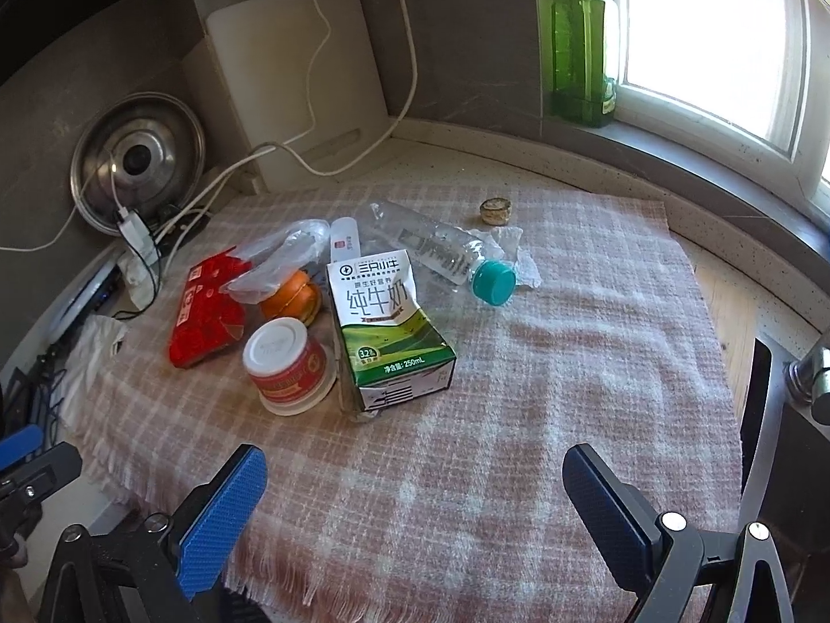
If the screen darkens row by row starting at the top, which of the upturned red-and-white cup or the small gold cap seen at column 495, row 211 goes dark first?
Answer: The small gold cap
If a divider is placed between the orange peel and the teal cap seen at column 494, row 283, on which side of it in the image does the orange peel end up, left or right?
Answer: Left
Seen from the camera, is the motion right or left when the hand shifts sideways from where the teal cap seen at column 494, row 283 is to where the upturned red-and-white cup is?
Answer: Left
